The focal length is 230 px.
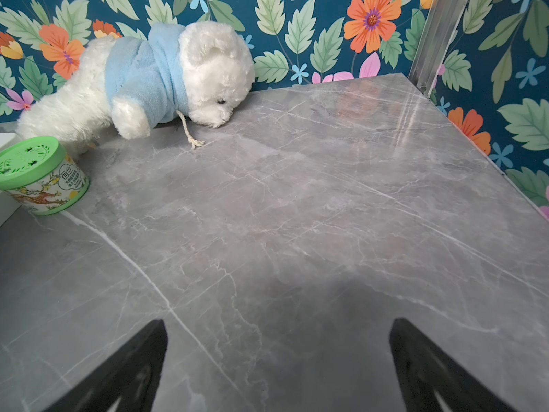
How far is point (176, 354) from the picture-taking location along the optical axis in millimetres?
160

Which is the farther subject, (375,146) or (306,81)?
(306,81)

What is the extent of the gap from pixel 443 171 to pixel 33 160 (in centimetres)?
43.4

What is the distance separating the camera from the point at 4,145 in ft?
0.86

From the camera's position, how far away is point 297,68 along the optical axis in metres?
0.39

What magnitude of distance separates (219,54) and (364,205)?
227mm

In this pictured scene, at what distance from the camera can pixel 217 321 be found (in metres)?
0.17

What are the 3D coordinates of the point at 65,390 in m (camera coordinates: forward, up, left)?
(0.151, -0.115, 0.141)

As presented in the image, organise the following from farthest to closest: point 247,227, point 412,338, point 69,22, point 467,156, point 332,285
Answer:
point 69,22, point 467,156, point 247,227, point 332,285, point 412,338

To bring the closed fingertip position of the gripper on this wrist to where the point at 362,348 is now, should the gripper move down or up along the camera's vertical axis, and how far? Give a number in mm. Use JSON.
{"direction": "down", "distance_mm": 40}

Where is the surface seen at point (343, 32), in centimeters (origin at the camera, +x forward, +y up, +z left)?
(36.3, 25.5, -10.8)

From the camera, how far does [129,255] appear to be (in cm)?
21.1

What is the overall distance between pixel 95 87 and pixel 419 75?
0.49m

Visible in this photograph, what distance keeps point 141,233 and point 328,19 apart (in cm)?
38.2

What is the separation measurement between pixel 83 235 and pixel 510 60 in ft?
1.75

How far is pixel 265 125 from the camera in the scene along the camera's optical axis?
33.3cm

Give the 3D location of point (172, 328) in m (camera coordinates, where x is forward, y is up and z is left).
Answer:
(0.171, -0.085, 0.077)

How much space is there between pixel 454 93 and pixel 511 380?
0.36 m

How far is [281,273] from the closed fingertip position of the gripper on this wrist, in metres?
0.10

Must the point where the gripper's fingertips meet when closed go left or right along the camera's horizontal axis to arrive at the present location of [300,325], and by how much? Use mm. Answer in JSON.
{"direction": "right", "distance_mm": 22}

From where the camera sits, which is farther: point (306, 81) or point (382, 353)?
point (306, 81)

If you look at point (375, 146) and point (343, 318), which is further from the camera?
point (375, 146)

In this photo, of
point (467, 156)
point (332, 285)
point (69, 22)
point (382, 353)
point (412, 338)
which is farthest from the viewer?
point (69, 22)

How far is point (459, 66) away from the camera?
1.171 feet

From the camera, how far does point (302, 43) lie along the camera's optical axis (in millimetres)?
370

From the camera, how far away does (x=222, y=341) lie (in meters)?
0.16

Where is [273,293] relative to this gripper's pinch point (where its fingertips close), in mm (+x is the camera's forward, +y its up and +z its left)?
(87, -15, -2)
